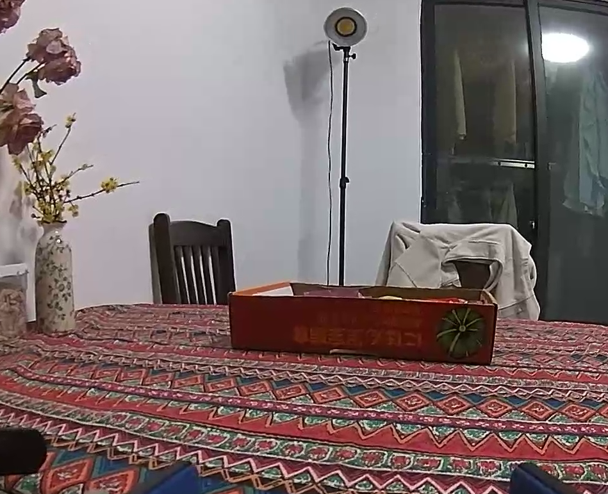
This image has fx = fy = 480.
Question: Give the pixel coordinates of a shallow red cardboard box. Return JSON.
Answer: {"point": [362, 323]}

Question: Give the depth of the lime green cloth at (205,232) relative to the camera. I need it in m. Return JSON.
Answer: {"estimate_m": null}

